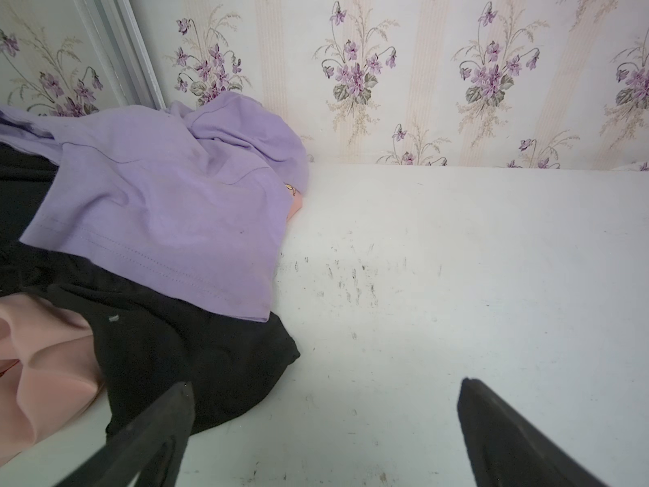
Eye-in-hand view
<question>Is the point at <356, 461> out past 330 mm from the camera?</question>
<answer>no</answer>
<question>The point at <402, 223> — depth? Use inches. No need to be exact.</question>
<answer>roughly 14 in</answer>
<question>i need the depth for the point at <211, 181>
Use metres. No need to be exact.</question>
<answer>roughly 0.29 m</answer>
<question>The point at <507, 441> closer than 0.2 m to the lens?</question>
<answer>yes</answer>
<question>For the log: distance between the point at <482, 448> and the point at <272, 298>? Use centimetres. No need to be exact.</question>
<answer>roughly 19 cm</answer>
